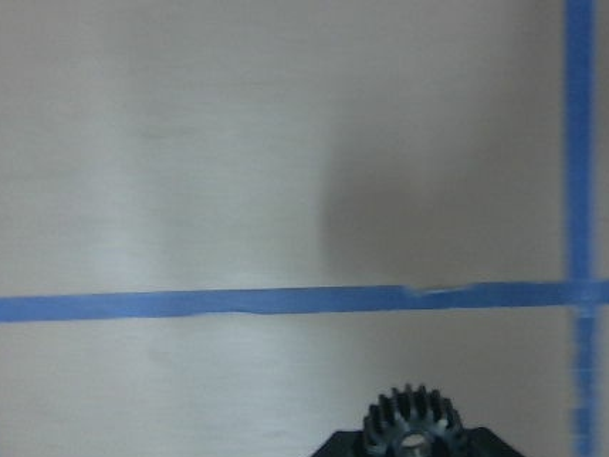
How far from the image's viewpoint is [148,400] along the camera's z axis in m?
0.265

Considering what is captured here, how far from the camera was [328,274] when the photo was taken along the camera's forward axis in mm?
243

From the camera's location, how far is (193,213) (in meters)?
0.243

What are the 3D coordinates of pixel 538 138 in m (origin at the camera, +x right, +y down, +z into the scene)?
(0.081, -0.031, 0.222)

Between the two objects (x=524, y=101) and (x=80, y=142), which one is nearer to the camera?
(x=524, y=101)

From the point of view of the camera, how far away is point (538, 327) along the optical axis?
0.239 metres

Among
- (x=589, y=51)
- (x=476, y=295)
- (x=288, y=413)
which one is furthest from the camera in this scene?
(x=288, y=413)

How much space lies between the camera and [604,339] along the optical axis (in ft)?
0.780

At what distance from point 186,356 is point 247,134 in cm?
9.0

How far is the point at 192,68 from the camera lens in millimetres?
230

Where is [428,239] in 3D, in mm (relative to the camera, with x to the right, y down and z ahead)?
(45, 4, 236)

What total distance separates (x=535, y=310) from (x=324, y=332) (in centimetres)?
7.9

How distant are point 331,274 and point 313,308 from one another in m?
0.015

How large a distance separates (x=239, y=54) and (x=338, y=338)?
0.359 ft

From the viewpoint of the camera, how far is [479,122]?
22.3cm

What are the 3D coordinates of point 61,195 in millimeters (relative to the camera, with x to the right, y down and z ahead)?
(-88, -12, 247)

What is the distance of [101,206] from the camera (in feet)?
0.809

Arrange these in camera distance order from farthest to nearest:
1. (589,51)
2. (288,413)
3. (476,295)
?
(288,413) → (476,295) → (589,51)

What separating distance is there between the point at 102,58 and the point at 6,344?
118mm

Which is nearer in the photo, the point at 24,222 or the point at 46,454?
the point at 24,222

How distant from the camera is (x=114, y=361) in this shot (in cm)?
26.2

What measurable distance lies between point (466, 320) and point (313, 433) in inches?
2.98

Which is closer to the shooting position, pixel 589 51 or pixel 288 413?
pixel 589 51
